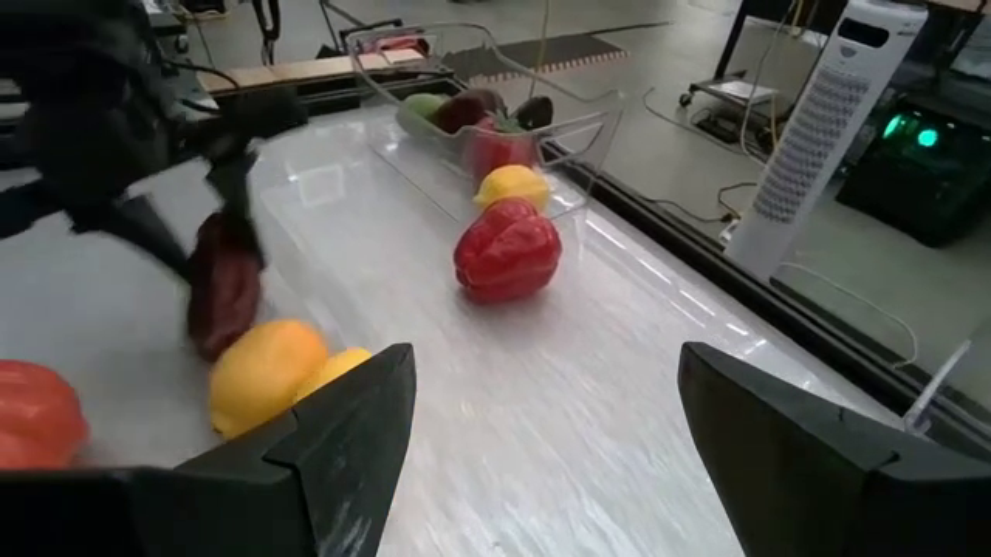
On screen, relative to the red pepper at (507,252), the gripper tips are lower.
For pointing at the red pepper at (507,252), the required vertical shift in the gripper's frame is down.
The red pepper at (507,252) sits 25 cm from the gripper's fingertips.
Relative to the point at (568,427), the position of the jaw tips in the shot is higher.
